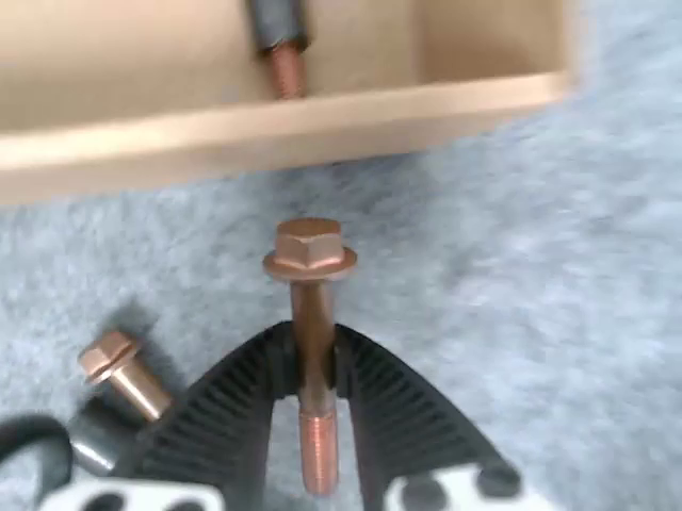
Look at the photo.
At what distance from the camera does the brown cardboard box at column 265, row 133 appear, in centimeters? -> 9.0 cm
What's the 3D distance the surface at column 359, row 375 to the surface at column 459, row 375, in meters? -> 0.085 m
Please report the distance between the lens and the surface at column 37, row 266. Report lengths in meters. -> 0.147 m
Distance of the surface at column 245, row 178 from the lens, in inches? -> 6.1 in
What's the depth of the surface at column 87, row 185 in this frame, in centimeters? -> 12.7 cm
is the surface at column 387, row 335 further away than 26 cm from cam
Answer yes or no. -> no
